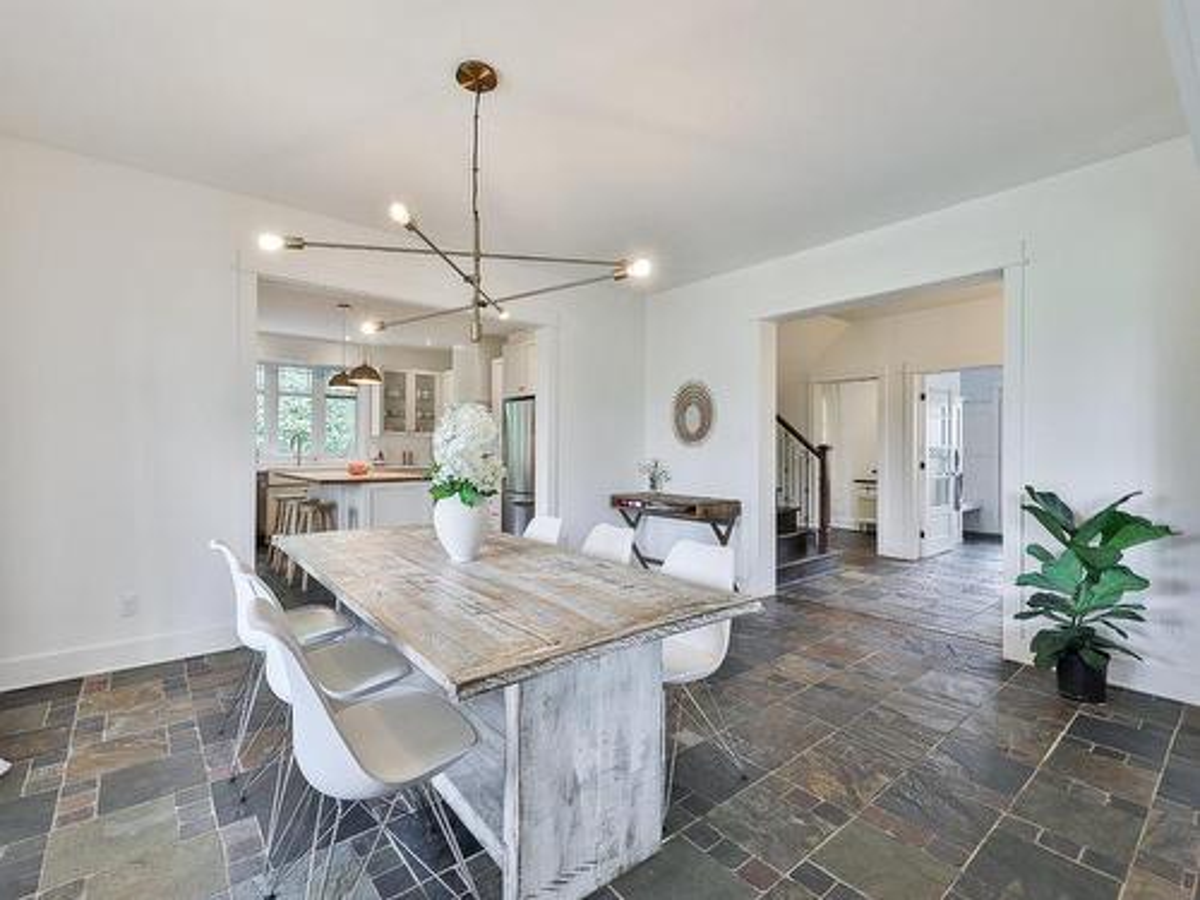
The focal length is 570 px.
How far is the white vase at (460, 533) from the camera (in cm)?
238.7
